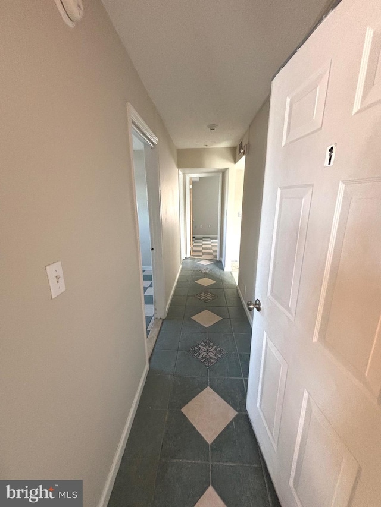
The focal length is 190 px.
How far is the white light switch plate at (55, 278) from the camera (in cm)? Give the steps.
Endpoints: (52, 263), (59, 295)
Physical span ≈ 11.0 cm
Apparent span = √((59 − 52)² + (295 − 263)²) = 33 px
Distance from the camera = focal length × physical span ÷ apparent span = 190 × 11.0 ÷ 33 = 63.3 cm
